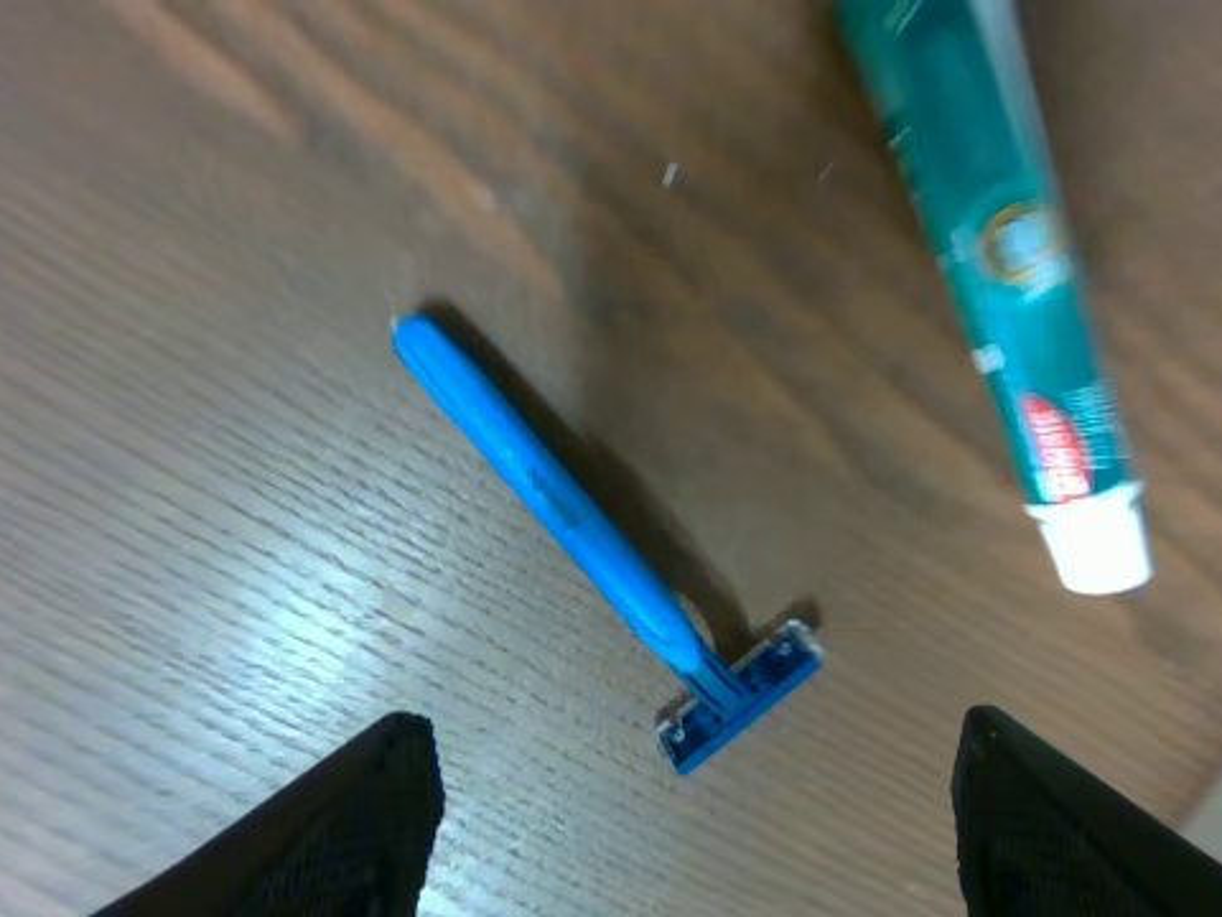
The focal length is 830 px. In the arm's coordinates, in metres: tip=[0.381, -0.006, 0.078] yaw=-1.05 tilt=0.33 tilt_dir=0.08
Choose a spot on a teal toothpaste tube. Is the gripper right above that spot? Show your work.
Teal toothpaste tube: at (938, 52)
Going straight down, the gripper lands at: (619, 567)
Offset right in the image ≈ 0.062 m
Offset up in the image ≈ 0.102 m
Image right, in the arm's axes = (cos(yaw), sin(yaw)) = (cos(-1.05), sin(-1.05)) = (0.498, -0.867)
Image up, in the arm's axes = (-sin(yaw), cos(yaw)) = (0.867, 0.498)
Move = offset right × image right + offset up × image up = 0.062 × (0.498, -0.867) + 0.102 × (0.867, 0.498) = (0.119, -0.003) m
New position = tip + move = (0.381, -0.006) + (0.119, -0.003) = (0.500, -0.009) m
Length of the move = √(0.119² + (-0.003)²) = 0.119 m
Lined up (within 0.02 m)? 0.119 ≥ 0.02, so no
